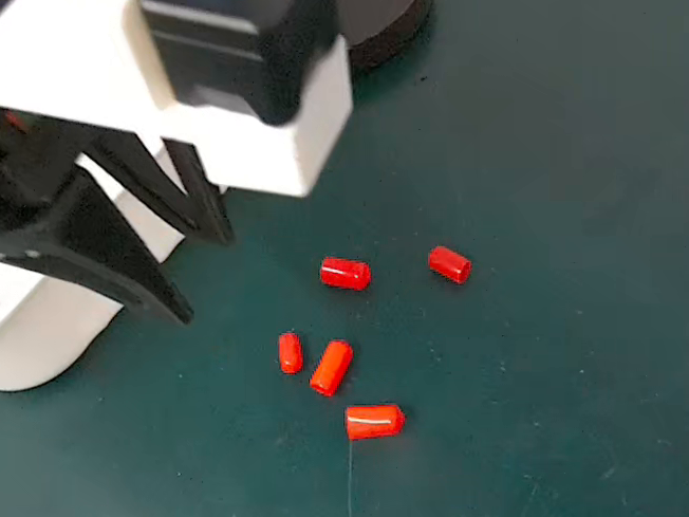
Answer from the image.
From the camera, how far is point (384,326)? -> 341 mm
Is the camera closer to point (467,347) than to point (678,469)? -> nope
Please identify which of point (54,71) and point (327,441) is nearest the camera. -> point (54,71)
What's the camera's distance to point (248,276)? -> 371 mm
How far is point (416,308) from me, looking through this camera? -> 342 mm
